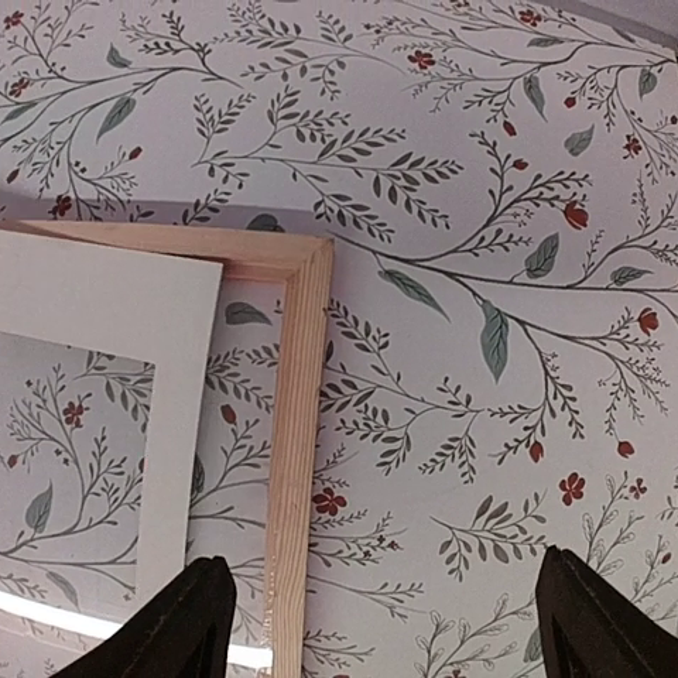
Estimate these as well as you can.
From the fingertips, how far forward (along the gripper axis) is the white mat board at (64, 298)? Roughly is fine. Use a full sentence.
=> The forward offset of the white mat board at (64, 298) from the gripper's fingertips along the gripper's axis is 14 cm.
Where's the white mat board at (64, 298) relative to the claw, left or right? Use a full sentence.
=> To grasp the white mat board at (64, 298), the jaws have to slide left.
